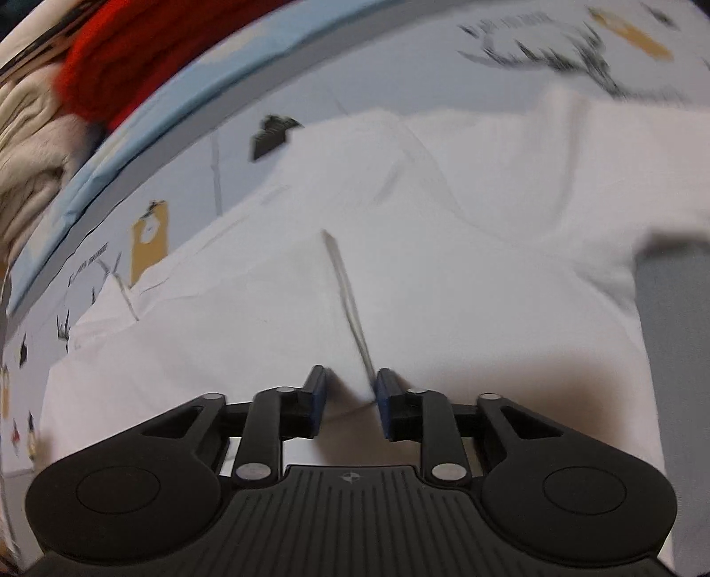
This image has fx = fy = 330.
Of the two, the spot at pixel (x=104, y=429) and the spot at pixel (x=473, y=376), which is closest to the camera?
A) the spot at pixel (x=104, y=429)
B) the spot at pixel (x=473, y=376)
Answer: B
Is distance camera to the spot at pixel (x=419, y=229) smaller than 11 cm?
A) No
B) Yes
Answer: A
Depth-wise, which is further back, the spot at pixel (x=469, y=205) or the spot at pixel (x=409, y=72)?
A) the spot at pixel (x=409, y=72)
B) the spot at pixel (x=469, y=205)
Answer: A
is the spot at pixel (x=372, y=166) behind the spot at pixel (x=626, y=397) depth-wise
A) Yes
B) No
Answer: A
